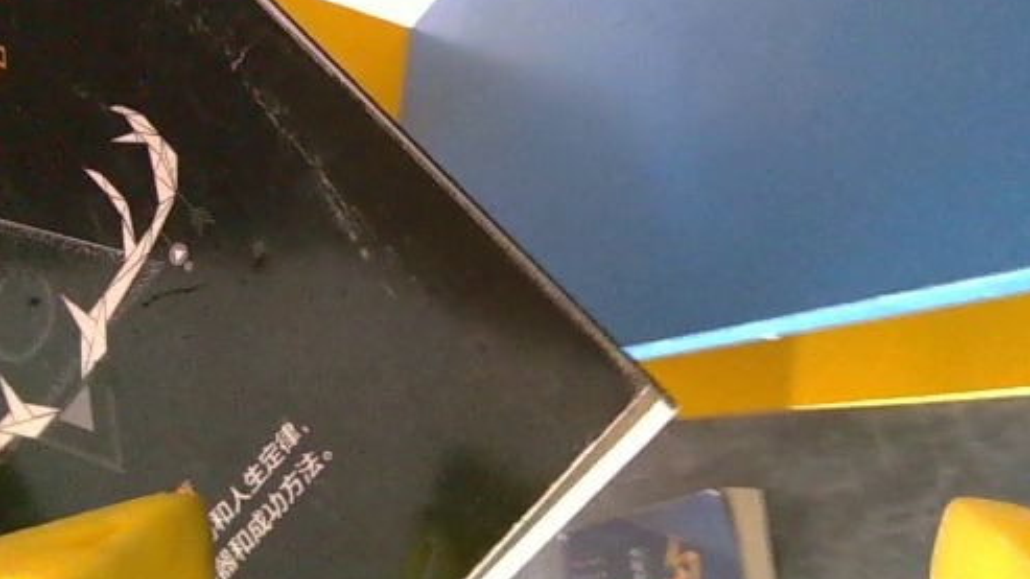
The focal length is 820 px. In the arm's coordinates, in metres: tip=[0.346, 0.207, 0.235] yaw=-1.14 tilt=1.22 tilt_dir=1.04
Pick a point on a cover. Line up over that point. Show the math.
Cover: at (186, 272)
Spot straight below the gripper: (971, 552)
Gap right in the picture ≈ -0.058 m
Gap up in the picture ≈ 0.043 m
Picture right, in the arm's axes = (cos(yaw), sin(yaw)) = (cos(-1.14), sin(-1.14)) = (0.418, -0.909)
Picture up, in the arm's axes = (-sin(yaw), cos(yaw)) = (0.909, 0.418)
Move = gap right · picture right + gap up · picture up = -0.058 · (0.418, -0.909) + 0.043 · (0.909, 0.418) = (0.015, 0.071) m
Goal = tip + move = (0.346, 0.207) + (0.015, 0.071) = (0.361, 0.278) m
Length of the move = √(0.015² + 0.071²) = 0.073 m
Lined up before moving (within 0.02 m)? 0.073 ≥ 0.02, so no
